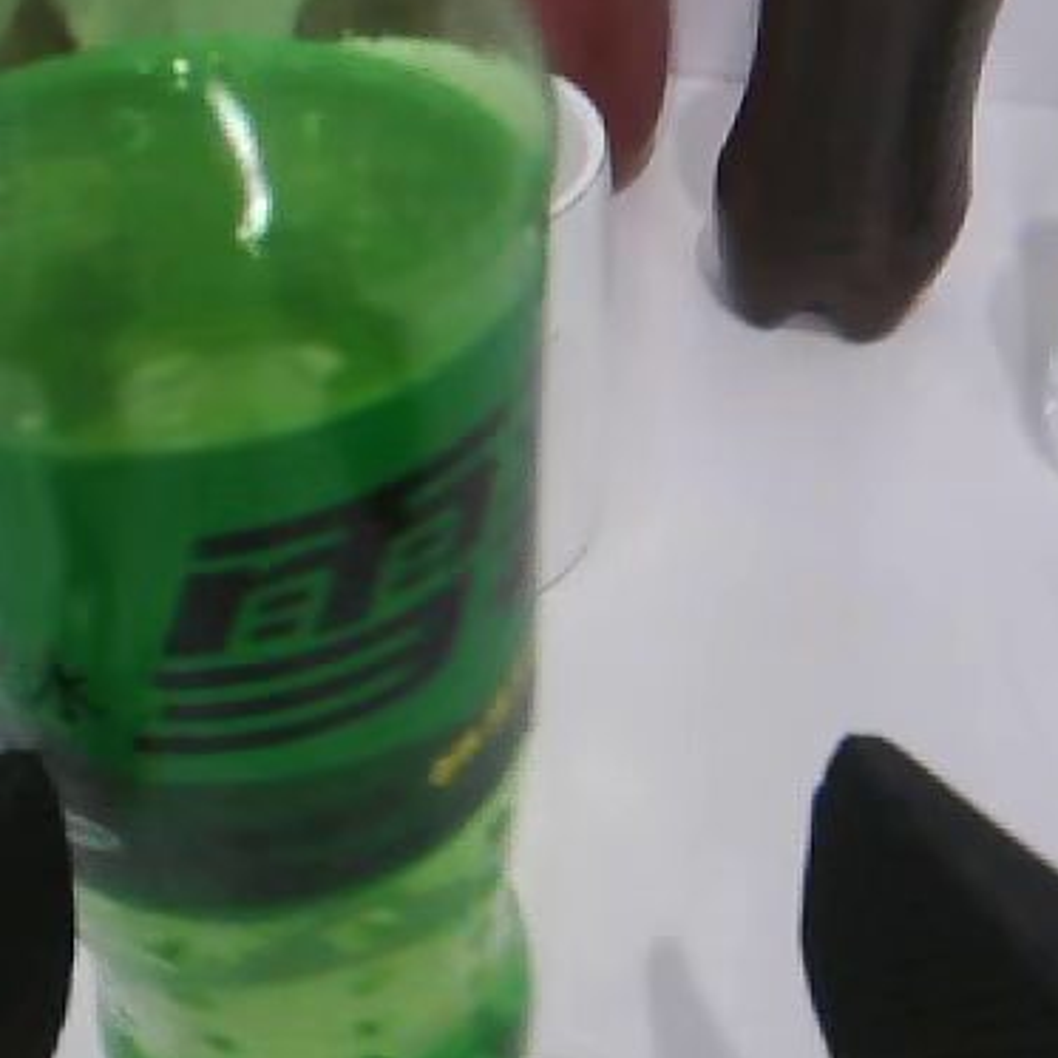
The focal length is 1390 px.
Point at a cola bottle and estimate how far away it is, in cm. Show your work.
Pixel: (852, 143)
Opposite edges: (744, 100), (968, 148)
Span in pixels = √((968 − 744)² + (148 − 100)²) = 229 px
Actual span ≈ 4.5 cm
Distance from the camera = focal length × actual span ÷ span in pixels = 1390 × 4.5 ÷ 229 = 27.3 cm
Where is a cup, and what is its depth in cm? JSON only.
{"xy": [580, 477], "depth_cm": 23.8}
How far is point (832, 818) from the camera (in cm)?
11.3
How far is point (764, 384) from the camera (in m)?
0.275
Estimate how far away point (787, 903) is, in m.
0.198
